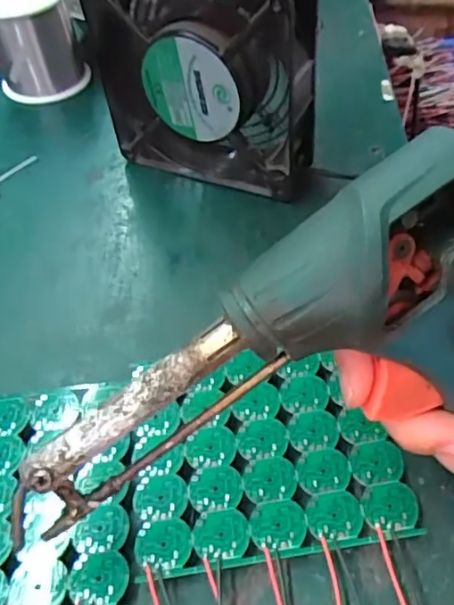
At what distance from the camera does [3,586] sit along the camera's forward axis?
21.1cm

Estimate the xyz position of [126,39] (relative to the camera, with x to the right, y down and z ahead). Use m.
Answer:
(-0.055, -0.145, 0.329)

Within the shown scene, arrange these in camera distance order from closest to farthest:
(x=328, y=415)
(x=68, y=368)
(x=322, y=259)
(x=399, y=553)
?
(x=322, y=259) < (x=399, y=553) < (x=328, y=415) < (x=68, y=368)

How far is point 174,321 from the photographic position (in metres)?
0.298

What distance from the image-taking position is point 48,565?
0.214 meters

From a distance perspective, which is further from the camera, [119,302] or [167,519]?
[119,302]

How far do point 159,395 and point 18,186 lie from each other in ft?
0.842

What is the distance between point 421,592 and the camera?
0.205m

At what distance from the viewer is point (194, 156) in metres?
0.378

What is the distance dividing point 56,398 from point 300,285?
0.145 meters

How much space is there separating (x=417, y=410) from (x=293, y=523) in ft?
0.214

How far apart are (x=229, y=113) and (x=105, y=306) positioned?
0.408 feet

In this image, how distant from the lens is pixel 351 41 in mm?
489

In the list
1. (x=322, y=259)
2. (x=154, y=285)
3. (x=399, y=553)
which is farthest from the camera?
(x=154, y=285)

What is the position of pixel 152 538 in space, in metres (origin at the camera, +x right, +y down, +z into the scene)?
(-0.028, 0.088, 0.218)

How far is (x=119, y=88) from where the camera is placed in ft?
1.176

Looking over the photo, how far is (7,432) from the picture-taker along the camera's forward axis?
25.2cm

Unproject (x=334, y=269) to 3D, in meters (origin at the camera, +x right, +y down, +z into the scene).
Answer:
(0.030, -0.009, 0.163)

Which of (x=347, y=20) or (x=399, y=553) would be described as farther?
(x=347, y=20)

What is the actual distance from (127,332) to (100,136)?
177 millimetres

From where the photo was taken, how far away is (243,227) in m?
0.344

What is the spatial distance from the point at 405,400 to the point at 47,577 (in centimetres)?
14.3

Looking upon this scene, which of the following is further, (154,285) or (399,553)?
(154,285)
